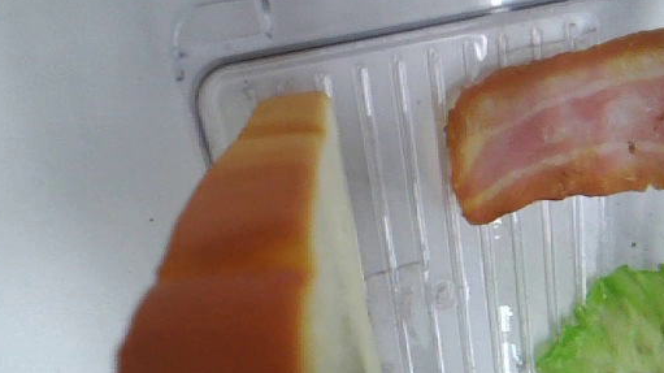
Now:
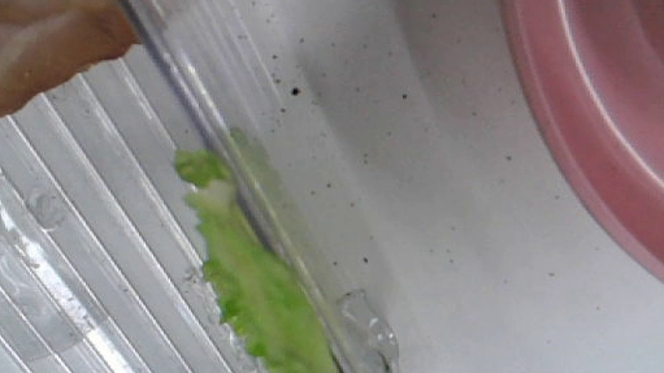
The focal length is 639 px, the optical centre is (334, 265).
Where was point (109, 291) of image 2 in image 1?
[457, 370]
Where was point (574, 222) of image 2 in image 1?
out of view
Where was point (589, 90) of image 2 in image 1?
out of view
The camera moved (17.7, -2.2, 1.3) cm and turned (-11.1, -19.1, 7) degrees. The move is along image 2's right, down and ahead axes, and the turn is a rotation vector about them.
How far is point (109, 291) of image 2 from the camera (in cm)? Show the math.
In image 1: (457, 370)
Lens distortion: small
Corrected for the turn = (457, 370) rotated by (11.1, 19.1, -7) degrees = (706, 218)
Disparity in x = 706 - 109 = 597 px
Pixels from centre = 706 - 334 = 372 px
Depth = (focal length * move right - pixels from centre * move ahead) / disparity = (639 * 17.7 - 372 * 1.3) / 597 = (11310.3 - 483.6) / 597 = 10826.7 / 597 = 18.1 cm
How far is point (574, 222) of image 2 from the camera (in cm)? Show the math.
In image 1: out of view, so can't triangulate
Estimated depth: about 17.0 cm
